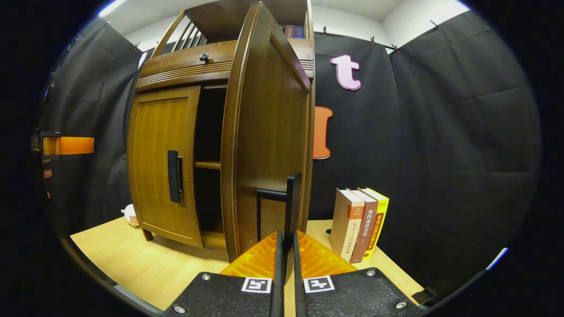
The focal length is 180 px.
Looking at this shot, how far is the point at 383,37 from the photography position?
3.195ft

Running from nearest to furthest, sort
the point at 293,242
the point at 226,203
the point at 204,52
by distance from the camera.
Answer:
the point at 293,242 → the point at 226,203 → the point at 204,52

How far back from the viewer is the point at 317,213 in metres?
1.01

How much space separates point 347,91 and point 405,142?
543 millimetres

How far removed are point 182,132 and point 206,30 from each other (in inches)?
33.64

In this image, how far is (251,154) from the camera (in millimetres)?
168

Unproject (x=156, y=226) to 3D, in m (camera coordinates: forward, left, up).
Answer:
(0.431, 0.435, -0.274)

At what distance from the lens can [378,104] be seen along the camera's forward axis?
94.4cm

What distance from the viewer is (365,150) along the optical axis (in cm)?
96.3

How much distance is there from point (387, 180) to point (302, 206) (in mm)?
830

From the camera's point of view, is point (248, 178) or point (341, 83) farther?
point (341, 83)

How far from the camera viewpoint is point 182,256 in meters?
0.47

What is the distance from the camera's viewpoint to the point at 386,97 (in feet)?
3.08

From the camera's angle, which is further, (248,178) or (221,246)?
(221,246)

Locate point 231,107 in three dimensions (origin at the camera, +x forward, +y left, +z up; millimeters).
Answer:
(146, 47, 53)

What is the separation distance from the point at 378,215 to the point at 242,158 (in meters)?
0.50

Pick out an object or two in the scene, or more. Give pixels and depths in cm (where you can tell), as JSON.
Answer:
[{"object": "wooden tabletop", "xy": [139, 263]}, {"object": "shoe cabinet", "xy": [181, 69], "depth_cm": 37.0}]

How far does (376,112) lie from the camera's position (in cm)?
94.6
